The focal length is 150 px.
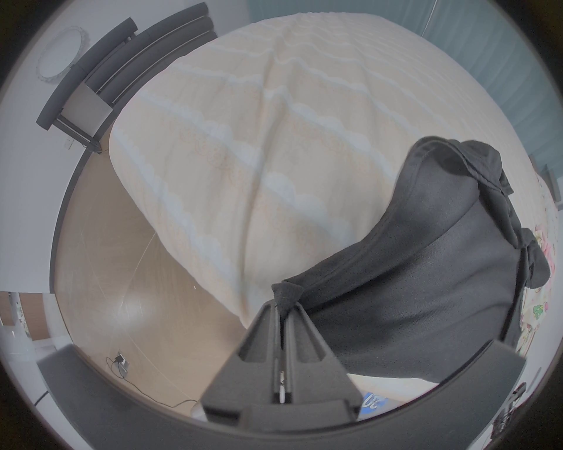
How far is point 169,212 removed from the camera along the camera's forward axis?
112 mm

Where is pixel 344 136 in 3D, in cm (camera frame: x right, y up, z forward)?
(5.5, 7.6, 11.4)

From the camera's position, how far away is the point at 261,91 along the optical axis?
0.409 feet

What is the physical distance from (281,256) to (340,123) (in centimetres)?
12.6

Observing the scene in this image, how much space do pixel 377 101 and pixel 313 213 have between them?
152 mm

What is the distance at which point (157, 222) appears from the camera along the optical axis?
0.116 meters

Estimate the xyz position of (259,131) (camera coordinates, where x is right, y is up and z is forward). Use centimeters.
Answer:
(-1.7, 7.9, 11.6)

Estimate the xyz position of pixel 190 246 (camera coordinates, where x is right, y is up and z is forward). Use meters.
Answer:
(-0.071, -0.017, 0.108)

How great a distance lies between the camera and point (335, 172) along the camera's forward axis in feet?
0.357

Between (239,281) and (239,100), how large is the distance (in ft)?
0.555

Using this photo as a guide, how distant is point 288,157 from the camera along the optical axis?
0.113 metres

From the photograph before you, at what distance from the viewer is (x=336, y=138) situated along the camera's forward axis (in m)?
0.114

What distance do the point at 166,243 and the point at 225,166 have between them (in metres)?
0.089

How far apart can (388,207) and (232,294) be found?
13.5 cm

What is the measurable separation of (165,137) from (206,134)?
0.179 ft

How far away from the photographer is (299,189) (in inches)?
4.26

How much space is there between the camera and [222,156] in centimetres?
11.4

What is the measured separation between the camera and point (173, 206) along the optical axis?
11.2 cm
